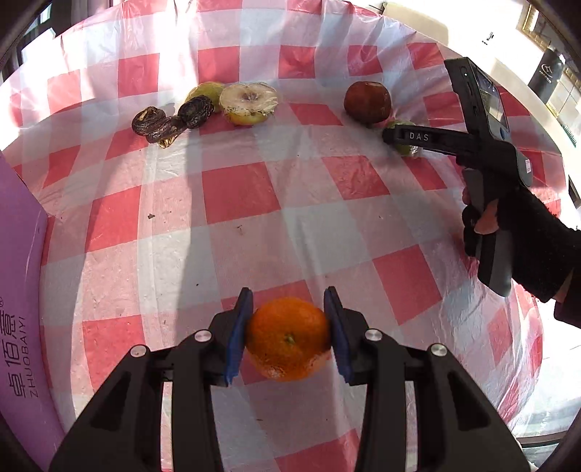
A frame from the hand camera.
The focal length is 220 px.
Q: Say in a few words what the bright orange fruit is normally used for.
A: Eating or making juice
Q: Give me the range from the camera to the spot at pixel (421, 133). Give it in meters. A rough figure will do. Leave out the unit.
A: 0.16
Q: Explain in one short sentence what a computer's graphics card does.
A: A graphics card processes and produces the images shown on a screen.
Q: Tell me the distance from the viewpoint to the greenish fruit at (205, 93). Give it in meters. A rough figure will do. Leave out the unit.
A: 0.20
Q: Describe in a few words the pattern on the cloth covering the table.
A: Red and white checks
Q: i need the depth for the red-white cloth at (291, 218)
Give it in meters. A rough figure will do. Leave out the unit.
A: 0.17
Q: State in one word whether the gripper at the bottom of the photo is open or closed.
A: Open
